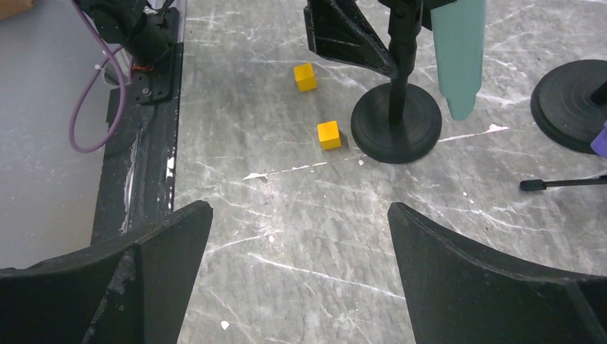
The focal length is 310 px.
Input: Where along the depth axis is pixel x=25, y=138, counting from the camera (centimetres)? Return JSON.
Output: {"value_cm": 52.1}
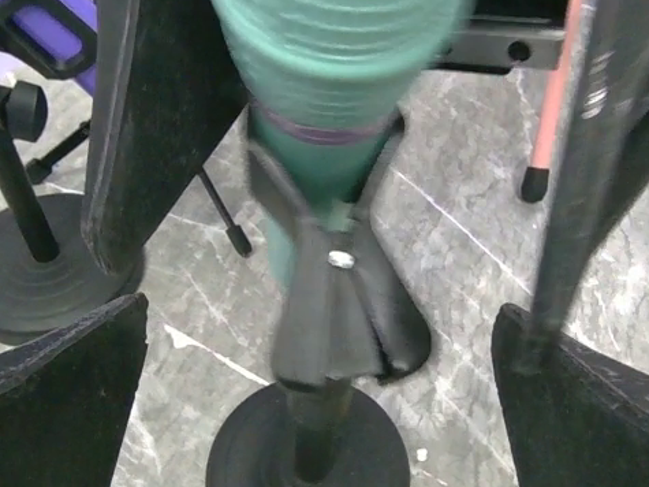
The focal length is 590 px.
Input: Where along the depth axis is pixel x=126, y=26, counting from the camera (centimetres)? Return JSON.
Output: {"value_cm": 11.2}
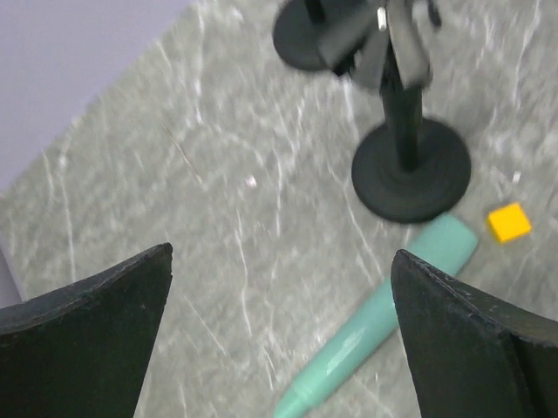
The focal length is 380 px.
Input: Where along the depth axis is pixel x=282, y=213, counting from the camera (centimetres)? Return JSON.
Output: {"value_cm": 39.8}
